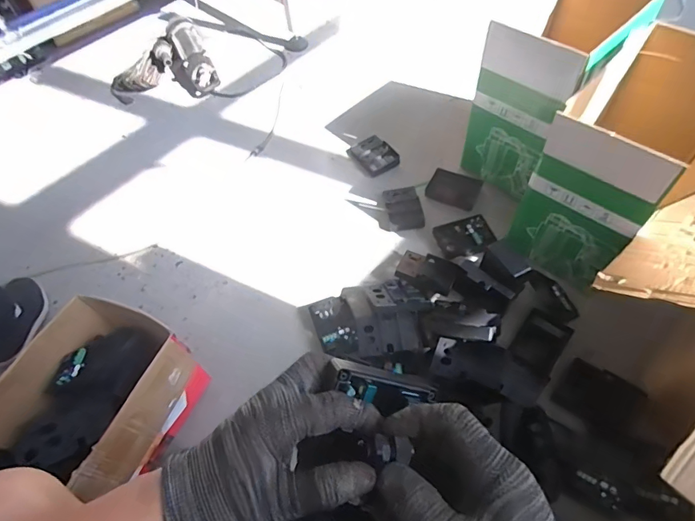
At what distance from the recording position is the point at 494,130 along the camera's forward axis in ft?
3.267

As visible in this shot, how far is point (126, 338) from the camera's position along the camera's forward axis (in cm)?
82.0

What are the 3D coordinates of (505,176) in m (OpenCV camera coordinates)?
(0.375, -0.198, 1.053)

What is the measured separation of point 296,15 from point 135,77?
21.32 inches

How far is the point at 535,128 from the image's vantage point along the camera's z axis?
2.961ft

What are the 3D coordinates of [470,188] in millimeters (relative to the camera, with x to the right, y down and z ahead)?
(307, -179, 1100)

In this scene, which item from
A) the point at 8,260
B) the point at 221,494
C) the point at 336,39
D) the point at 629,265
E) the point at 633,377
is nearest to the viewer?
the point at 221,494

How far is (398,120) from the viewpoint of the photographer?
1330 millimetres

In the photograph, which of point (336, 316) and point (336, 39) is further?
point (336, 39)

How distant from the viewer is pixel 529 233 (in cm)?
92.0

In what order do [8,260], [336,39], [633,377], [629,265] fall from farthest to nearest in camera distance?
[336,39] > [8,260] > [633,377] > [629,265]

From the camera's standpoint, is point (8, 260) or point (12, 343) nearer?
point (12, 343)

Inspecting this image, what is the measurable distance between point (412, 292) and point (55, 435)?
0.702 meters

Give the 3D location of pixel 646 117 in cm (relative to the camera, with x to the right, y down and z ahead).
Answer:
(59.4, -28.2, 88.9)

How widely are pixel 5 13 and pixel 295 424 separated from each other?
1.680 m

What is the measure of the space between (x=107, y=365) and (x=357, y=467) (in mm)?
689

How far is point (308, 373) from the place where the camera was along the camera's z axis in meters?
0.311

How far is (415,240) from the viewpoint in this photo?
3.382 feet

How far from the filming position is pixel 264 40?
1.482m

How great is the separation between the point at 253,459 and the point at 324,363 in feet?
0.274

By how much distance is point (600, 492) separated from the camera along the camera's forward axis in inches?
27.33

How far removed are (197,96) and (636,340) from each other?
1.325m

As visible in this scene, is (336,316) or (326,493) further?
(336,316)
